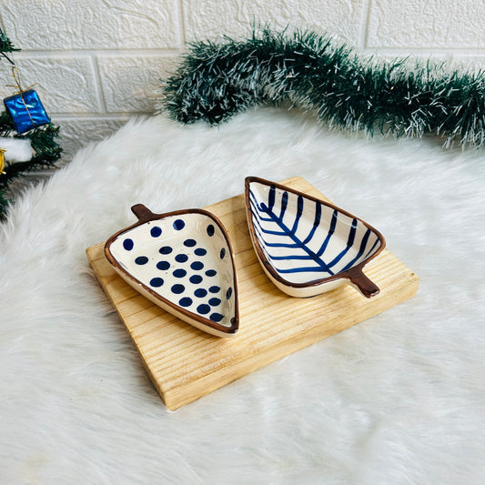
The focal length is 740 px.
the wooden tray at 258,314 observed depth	551 mm
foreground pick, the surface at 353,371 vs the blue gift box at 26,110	the surface at 353,371
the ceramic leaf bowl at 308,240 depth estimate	611 mm
